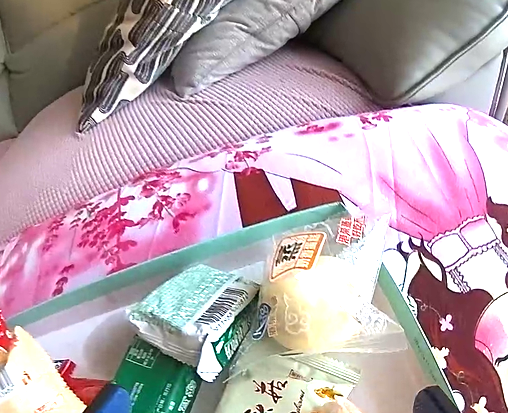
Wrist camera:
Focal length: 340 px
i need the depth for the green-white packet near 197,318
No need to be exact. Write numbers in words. sixteen centimetres
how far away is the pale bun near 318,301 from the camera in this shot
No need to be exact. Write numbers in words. fifteen centimetres
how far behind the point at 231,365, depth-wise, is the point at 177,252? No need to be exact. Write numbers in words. six centimetres
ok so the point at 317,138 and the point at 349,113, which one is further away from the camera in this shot the point at 349,113
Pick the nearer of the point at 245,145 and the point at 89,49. the point at 245,145
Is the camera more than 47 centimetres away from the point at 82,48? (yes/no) yes
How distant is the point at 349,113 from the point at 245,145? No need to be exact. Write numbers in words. fourteen centimetres
